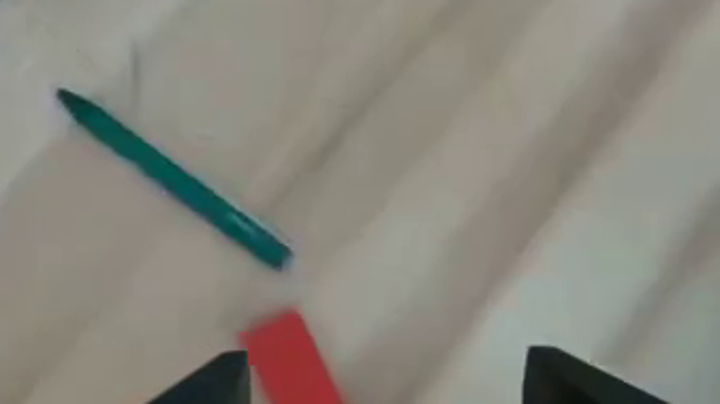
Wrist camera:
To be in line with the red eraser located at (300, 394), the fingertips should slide 0.017 m left.
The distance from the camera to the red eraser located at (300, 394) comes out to 0.208 m.
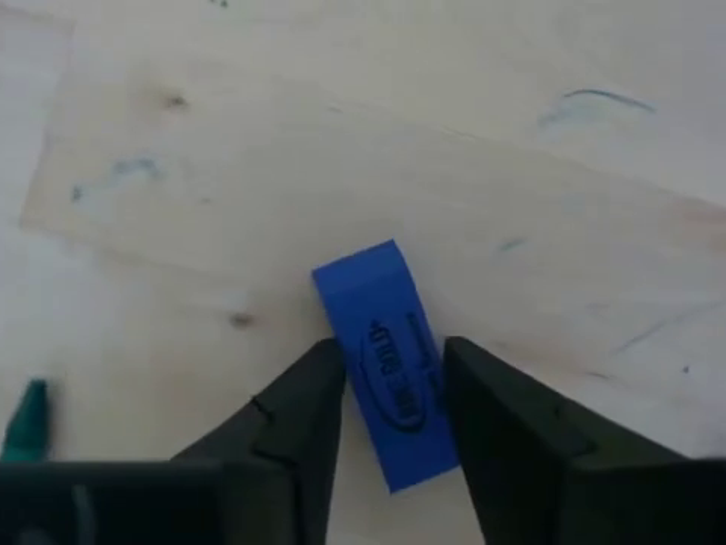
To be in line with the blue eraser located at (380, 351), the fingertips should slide 0.004 m left.
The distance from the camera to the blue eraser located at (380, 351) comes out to 0.090 m.
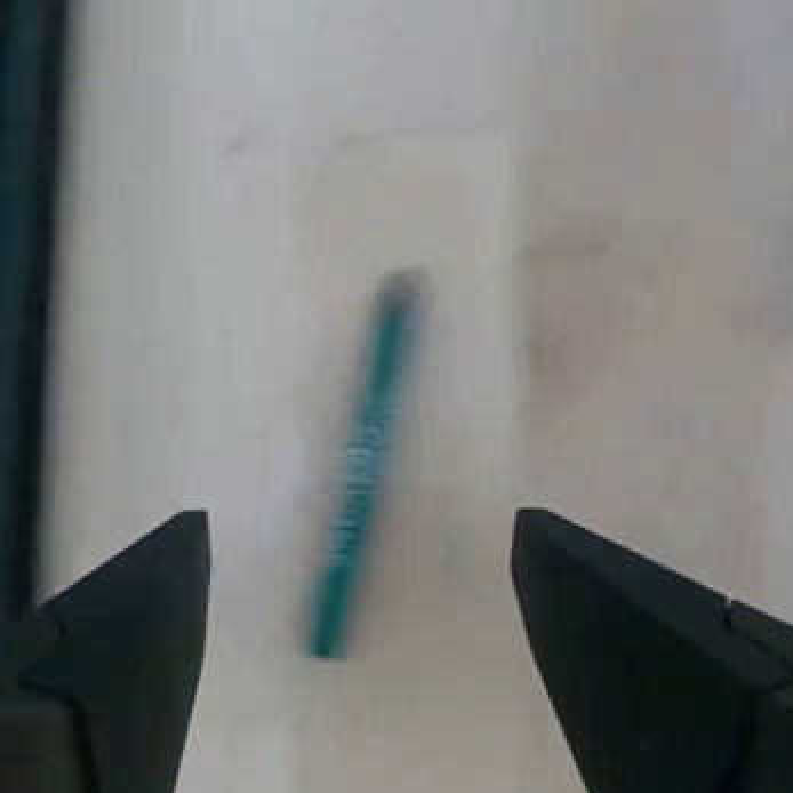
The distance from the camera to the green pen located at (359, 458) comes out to 0.177 m.
